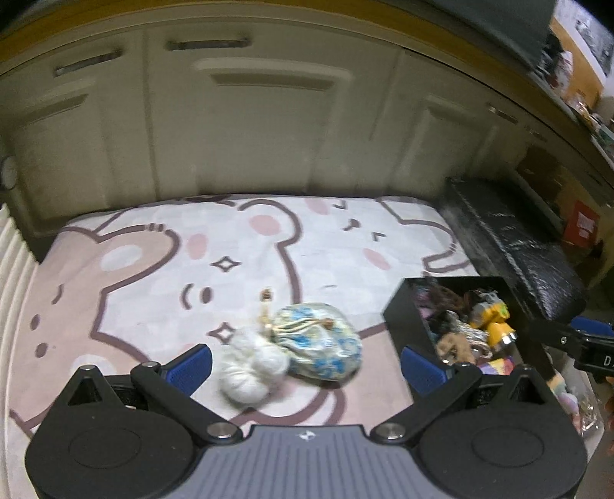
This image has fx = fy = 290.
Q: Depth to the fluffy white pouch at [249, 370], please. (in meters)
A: 0.242 m
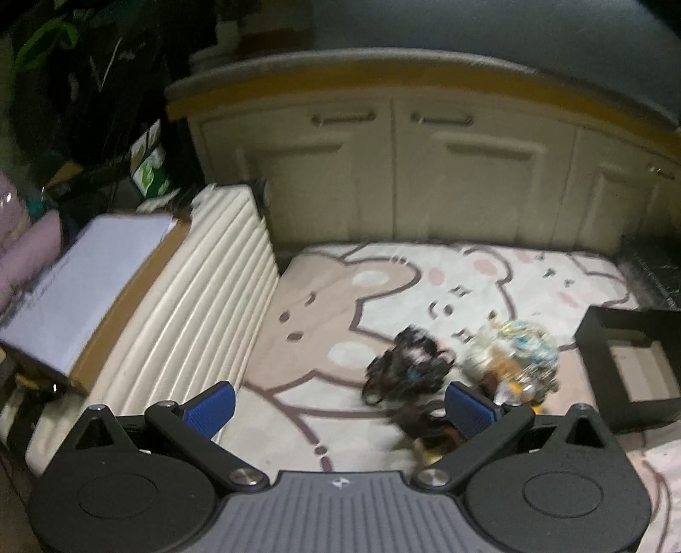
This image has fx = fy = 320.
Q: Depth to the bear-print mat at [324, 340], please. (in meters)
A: 0.461 m
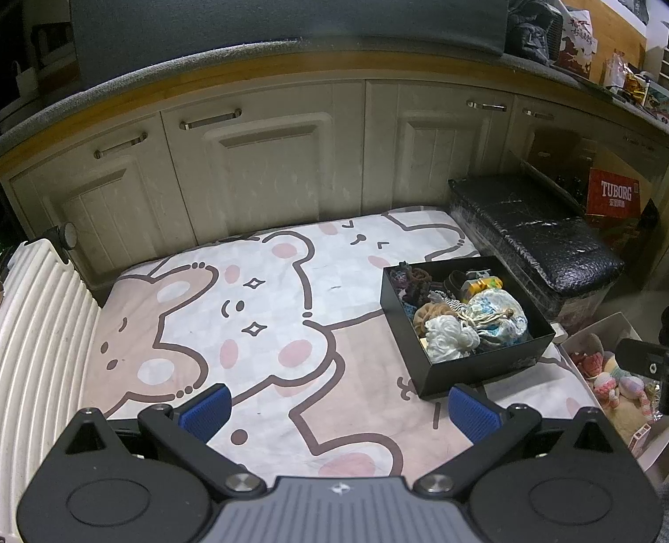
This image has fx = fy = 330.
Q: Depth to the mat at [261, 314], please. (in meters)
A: 0.487 m
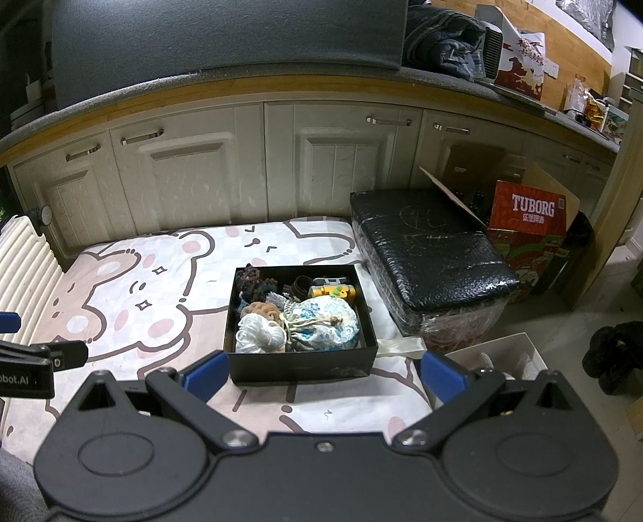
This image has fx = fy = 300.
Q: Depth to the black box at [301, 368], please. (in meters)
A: 0.375 m
